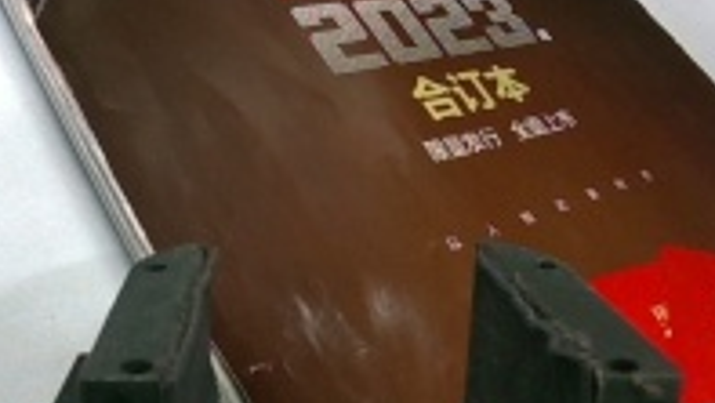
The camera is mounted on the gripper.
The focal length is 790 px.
Comparing how far the spot at pixel <339, 259> and the spot at pixel <364, 16> are from the camera, the farther is the spot at pixel <364, 16>.
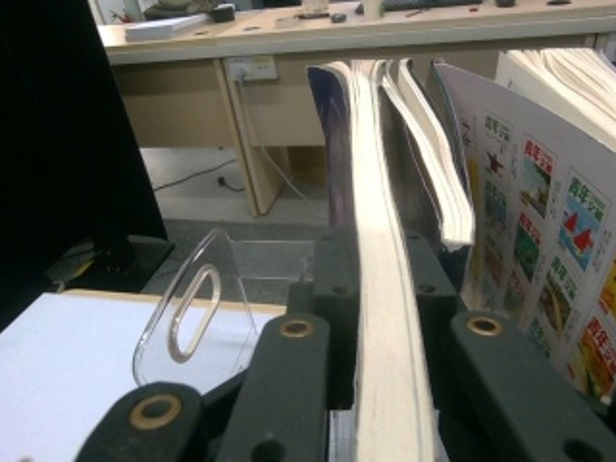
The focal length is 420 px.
Comparing how far the spot at pixel <22, 31> and the spot at pixel <16, 291> are from the camera, the farther is the spot at pixel <16, 291>.
